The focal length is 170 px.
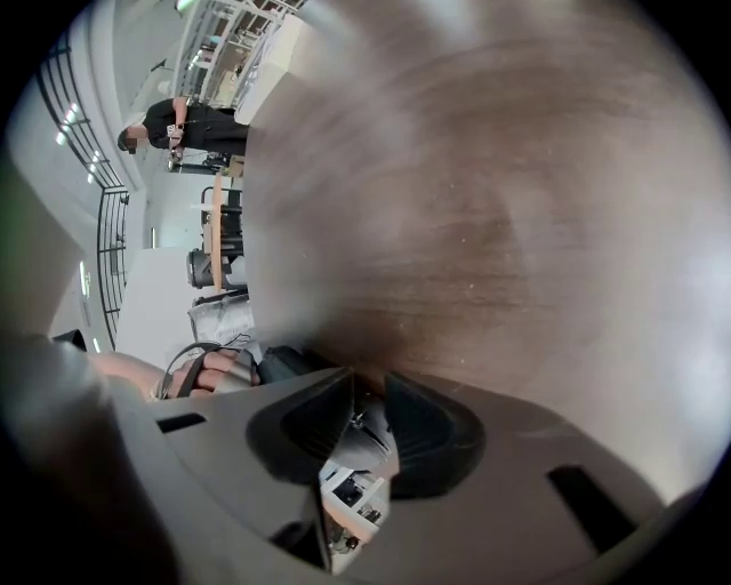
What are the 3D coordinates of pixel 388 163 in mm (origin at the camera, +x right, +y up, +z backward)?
(14, 80, -99)

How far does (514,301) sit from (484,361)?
1.49 inches

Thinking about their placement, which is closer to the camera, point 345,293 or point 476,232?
point 476,232

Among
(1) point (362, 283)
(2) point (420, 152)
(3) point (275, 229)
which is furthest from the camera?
(3) point (275, 229)

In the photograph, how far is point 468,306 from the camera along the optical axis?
8.6cm

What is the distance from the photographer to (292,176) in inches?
6.56

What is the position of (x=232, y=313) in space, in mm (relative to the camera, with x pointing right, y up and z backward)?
(-1398, -276, -1520)

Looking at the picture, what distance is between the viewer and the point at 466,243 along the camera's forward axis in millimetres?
82

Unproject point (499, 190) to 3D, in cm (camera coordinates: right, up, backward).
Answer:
(6.6, 4.8, -6.7)

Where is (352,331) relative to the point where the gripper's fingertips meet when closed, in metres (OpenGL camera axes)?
(-0.006, 0.015, -0.036)

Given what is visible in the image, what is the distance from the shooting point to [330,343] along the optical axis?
0.534 ft

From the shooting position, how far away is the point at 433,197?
0.087 m

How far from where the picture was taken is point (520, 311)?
0.226 feet

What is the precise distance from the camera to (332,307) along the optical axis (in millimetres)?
152

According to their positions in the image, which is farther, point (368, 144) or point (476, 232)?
point (368, 144)

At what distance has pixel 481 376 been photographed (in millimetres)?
94

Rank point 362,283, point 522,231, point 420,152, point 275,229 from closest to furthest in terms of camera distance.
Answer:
point 522,231
point 420,152
point 362,283
point 275,229

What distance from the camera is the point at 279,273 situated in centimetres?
20.9

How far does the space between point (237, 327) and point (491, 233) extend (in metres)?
1.919

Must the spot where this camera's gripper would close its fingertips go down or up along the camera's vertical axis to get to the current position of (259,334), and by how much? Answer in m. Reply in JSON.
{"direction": "down", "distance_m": 0.039}

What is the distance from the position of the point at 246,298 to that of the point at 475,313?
2165mm

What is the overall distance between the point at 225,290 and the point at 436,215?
2.339 m

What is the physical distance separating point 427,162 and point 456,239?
0.048 meters

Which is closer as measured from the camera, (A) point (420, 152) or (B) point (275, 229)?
(A) point (420, 152)

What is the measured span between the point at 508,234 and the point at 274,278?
0.248 meters

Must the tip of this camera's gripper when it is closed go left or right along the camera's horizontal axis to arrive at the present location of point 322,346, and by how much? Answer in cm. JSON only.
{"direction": "left", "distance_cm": 4.0}

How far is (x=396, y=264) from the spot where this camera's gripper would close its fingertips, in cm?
7.2
